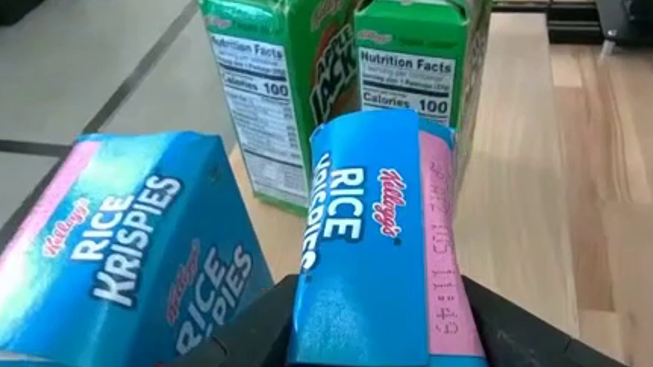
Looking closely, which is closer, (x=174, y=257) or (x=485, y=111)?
(x=174, y=257)

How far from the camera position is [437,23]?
0.165 m

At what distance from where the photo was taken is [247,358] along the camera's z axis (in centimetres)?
6.6

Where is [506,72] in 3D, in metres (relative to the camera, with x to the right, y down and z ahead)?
(0.124, -0.076, 0.338)

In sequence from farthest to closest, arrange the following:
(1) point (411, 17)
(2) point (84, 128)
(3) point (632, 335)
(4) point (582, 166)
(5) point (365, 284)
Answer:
(2) point (84, 128)
(4) point (582, 166)
(3) point (632, 335)
(1) point (411, 17)
(5) point (365, 284)

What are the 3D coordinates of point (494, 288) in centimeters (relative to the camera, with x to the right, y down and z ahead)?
(7.8, 4.9, 22.2)

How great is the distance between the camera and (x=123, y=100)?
2.248 meters

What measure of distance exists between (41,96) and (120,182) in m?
2.612

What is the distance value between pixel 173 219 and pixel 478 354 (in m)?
0.069

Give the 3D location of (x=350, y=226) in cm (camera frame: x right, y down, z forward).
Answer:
(0.5, 0.8, 9.1)

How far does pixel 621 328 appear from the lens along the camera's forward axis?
350mm

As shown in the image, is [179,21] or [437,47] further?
[179,21]

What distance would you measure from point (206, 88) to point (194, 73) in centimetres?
16.3

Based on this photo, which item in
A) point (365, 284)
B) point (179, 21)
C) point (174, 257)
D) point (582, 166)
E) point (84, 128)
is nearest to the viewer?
point (365, 284)

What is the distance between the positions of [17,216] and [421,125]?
2028 millimetres

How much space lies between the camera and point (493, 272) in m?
0.228

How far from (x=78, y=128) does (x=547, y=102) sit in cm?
219.0

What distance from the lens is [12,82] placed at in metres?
2.468

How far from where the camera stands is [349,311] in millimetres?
79

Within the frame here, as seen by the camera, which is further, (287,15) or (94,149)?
(287,15)

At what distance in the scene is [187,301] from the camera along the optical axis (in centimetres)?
11.5

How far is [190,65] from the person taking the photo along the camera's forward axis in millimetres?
2394

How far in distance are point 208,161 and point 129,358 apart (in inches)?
2.03
